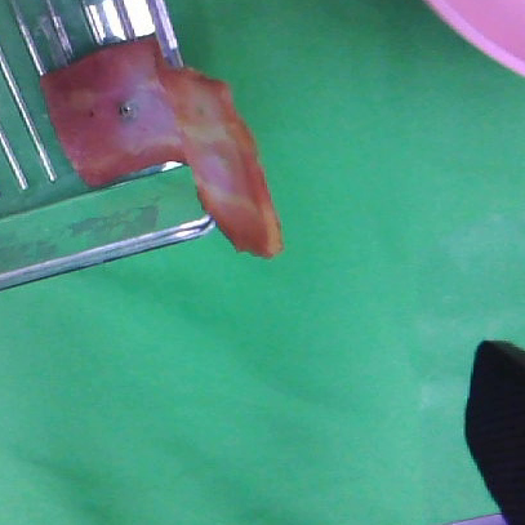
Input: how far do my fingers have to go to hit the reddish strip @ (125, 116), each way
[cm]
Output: Approximately 2.8 centimetres to the left, 3.0 centimetres up and 11.1 centimetres forward.
